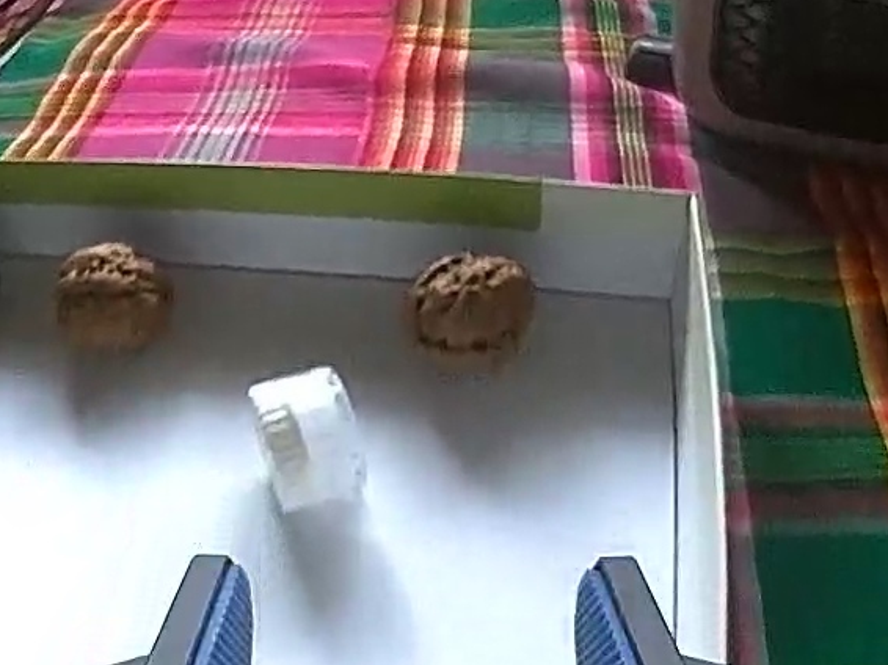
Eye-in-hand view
Is there more horizontal room between the white cap @ 302,416 and the right edge of the photo than between it and the left edge? Return JSON.
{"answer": "yes"}

Which half of the picture would contain the white cap @ 302,416, right or left, after a flip that keeps the top and bottom edges where they are? Return JSON.
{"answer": "right"}

